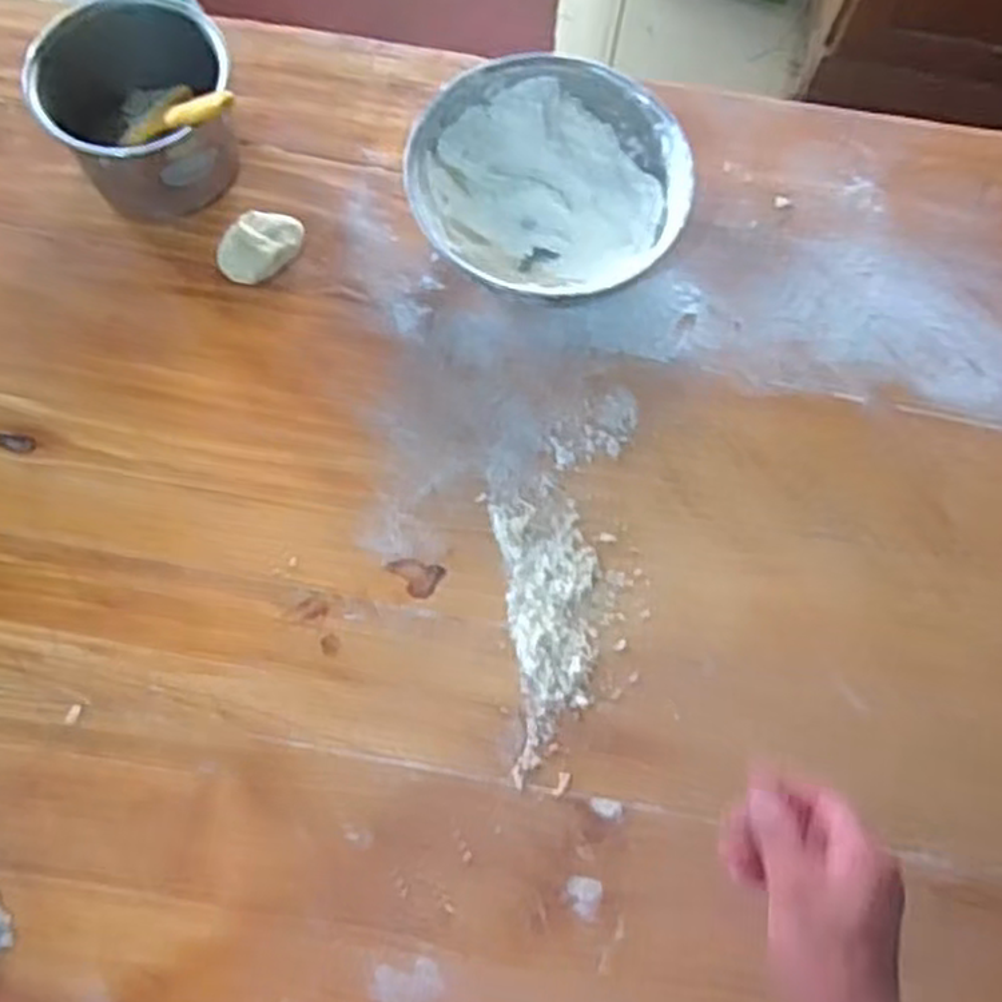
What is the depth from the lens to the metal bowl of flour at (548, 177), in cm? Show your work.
Opposite edges: (403, 175), (694, 175)
Actual size across the line of sight ≈ 21.7 cm
Size in the image = 694 - 403 = 291 px
Focal length ≈ 970 px
Depth = focal length · actual size / size in the image = 970 · 21.7 / 291 = 72.3 cm
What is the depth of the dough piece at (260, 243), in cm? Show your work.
Opposite edges: (216, 248), (301, 248)
Actual size across the line of sight ≈ 6.3 cm
Size in the image = 301 - 216 = 85 px
Depth = focal length · actual size / size in the image = 970 · 6.3 / 85 = 71.9 cm
